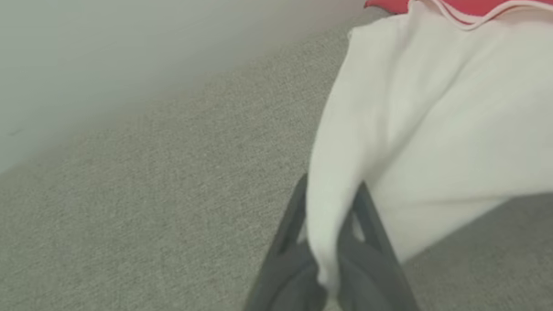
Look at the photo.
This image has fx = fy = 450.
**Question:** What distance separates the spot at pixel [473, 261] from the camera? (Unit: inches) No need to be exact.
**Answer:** 7 inches

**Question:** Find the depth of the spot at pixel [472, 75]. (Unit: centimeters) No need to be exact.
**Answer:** 14 centimeters

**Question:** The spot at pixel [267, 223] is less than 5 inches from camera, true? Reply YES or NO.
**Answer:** NO

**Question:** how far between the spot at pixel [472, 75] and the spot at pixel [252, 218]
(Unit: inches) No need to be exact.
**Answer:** 5 inches

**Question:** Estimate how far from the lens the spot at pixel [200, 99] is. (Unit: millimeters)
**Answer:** 325 millimeters

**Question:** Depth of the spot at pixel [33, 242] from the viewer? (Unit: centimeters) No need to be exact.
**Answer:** 28 centimeters

